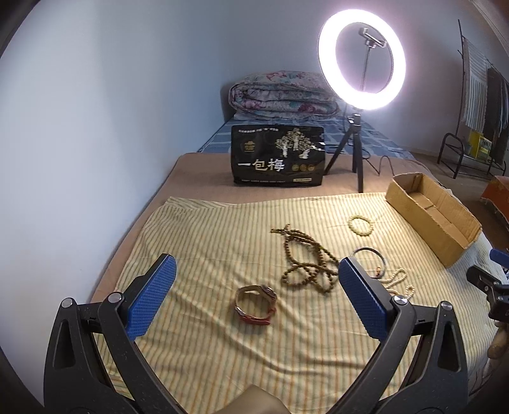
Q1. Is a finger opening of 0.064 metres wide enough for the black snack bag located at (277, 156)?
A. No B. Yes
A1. A.

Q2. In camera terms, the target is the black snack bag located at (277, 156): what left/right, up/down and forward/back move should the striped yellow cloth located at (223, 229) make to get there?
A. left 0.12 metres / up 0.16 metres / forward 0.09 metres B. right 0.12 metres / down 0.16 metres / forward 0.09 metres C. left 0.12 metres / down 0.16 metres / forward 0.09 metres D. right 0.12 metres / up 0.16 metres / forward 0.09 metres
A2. D.

